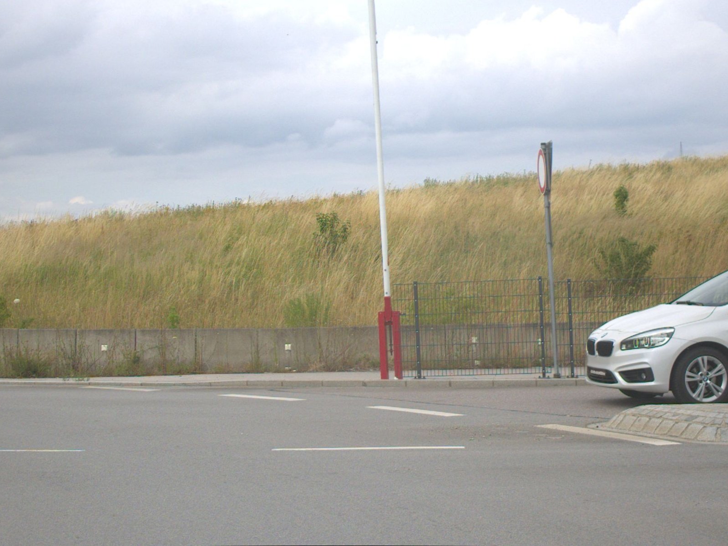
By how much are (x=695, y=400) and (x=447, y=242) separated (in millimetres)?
15765

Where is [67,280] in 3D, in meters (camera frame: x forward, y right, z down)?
(32.07, -6.13, 0.15)

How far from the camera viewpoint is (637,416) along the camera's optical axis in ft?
52.6

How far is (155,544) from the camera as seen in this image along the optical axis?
340 inches

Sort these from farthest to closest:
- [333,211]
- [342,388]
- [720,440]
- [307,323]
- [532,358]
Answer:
[333,211]
[307,323]
[532,358]
[342,388]
[720,440]

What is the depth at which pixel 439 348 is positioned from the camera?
990 inches

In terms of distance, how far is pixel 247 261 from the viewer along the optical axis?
103 ft

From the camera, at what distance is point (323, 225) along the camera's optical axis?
3687cm

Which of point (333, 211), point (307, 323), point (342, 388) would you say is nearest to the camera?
point (342, 388)

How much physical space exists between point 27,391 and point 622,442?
36.6 ft

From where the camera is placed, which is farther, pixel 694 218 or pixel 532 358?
pixel 694 218

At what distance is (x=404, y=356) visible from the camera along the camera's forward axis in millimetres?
20599

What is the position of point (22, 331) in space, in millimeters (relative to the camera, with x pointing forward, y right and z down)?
(28503, -6265, 1065)

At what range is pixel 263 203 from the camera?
3837 centimetres

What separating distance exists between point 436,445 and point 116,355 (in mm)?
12916

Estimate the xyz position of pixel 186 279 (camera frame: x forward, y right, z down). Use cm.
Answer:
(3068, -350, 13)

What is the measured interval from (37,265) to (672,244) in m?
13.0

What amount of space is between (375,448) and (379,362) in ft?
38.2

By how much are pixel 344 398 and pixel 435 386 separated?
1.47 metres

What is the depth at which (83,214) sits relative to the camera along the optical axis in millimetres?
34832

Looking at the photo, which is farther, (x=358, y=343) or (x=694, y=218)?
(x=694, y=218)

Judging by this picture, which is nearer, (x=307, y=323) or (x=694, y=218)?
(x=307, y=323)

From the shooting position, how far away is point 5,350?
25915 mm
